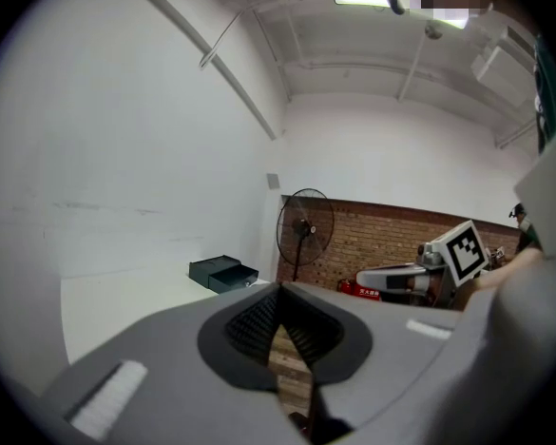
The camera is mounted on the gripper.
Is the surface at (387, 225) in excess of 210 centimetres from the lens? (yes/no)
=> No.
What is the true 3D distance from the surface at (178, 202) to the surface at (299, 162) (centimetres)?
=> 143.7
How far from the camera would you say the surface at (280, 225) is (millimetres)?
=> 1861
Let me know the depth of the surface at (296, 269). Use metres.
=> 1.422
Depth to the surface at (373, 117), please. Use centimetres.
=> 143.1
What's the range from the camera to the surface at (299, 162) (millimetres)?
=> 1666
